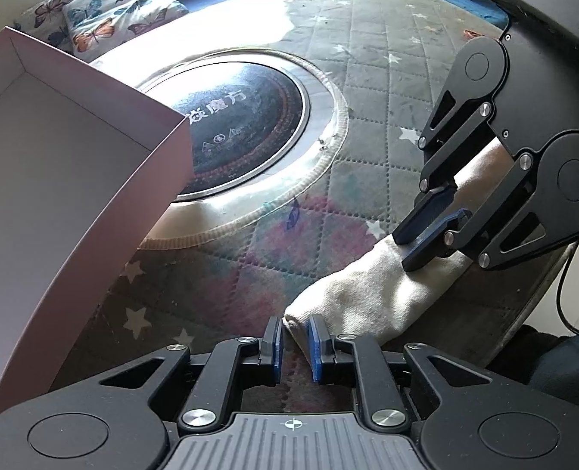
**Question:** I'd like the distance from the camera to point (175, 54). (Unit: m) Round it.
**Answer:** Estimated at 0.43m.

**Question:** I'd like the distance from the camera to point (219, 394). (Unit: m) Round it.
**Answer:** Estimated at 0.07m.

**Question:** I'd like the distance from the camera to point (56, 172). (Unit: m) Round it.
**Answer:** Estimated at 0.25m.

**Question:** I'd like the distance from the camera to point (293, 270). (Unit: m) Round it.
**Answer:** Estimated at 0.24m.

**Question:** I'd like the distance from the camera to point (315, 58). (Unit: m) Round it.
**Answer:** Estimated at 0.38m.

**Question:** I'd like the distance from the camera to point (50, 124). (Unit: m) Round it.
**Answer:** Estimated at 0.26m.

